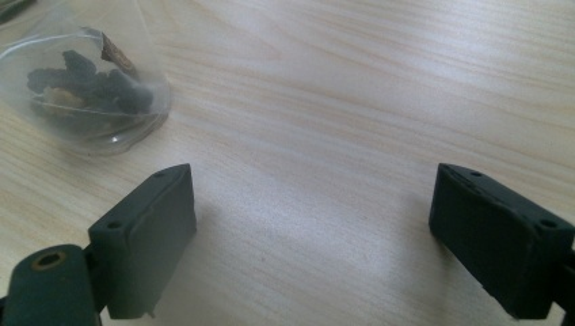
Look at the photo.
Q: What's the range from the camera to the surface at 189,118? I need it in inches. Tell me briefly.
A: It's about 4.9 inches away.
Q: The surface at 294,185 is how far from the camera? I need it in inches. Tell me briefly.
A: Roughly 4.3 inches.
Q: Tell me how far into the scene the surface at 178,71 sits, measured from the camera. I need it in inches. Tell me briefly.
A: 5.4 inches from the camera.
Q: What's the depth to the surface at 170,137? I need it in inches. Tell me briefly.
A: Approximately 4.7 inches.
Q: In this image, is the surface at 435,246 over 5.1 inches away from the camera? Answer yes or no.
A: No
